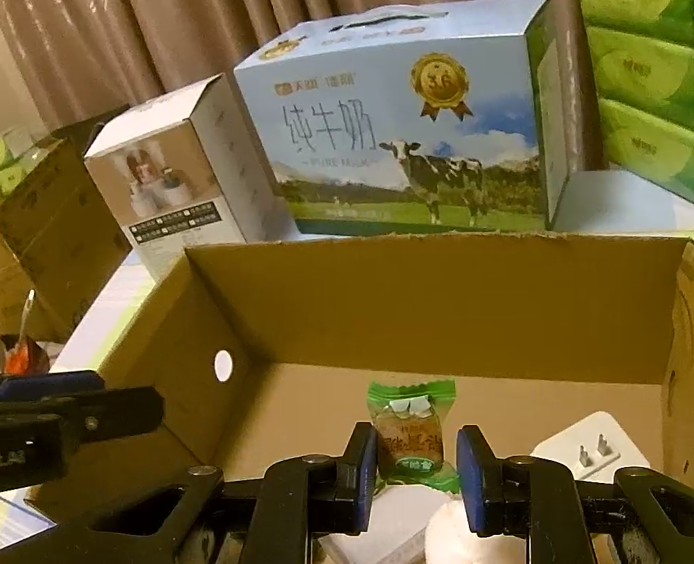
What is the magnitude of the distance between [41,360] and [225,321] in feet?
2.902

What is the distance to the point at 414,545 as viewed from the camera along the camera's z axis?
0.865ft

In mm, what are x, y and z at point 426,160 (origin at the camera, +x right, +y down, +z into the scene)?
(65, -103, 425)

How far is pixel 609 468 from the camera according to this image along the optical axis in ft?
0.800

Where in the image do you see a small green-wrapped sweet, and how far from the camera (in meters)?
(411, 434), 0.131 meters

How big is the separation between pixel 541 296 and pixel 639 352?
0.253ft

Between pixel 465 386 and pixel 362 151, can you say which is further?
pixel 362 151

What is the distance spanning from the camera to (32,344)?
102.9 centimetres

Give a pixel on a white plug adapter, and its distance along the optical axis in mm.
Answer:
(591,447), 256 mm

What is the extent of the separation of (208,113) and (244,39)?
96.8cm

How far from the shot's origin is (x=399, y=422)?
0.132 metres

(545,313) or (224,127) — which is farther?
(224,127)

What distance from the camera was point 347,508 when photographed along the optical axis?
9.1 cm

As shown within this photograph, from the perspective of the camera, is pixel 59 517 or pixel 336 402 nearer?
pixel 59 517

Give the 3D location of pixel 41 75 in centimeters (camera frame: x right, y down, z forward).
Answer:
(-110.3, -73.2, 150.6)

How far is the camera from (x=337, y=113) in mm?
434

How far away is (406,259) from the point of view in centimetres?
29.7

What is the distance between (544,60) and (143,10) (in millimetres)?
1311

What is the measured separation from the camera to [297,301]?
0.358 m
